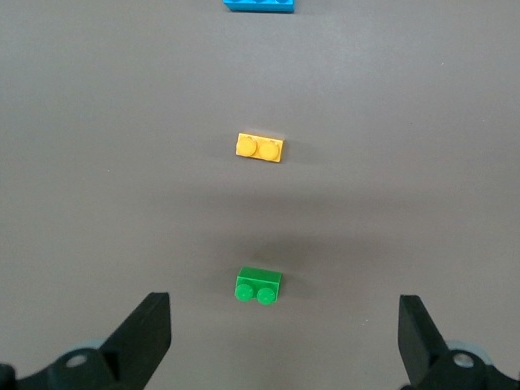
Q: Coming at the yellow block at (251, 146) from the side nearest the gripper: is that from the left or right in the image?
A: Right
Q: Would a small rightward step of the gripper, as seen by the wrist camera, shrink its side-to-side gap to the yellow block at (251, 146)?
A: No
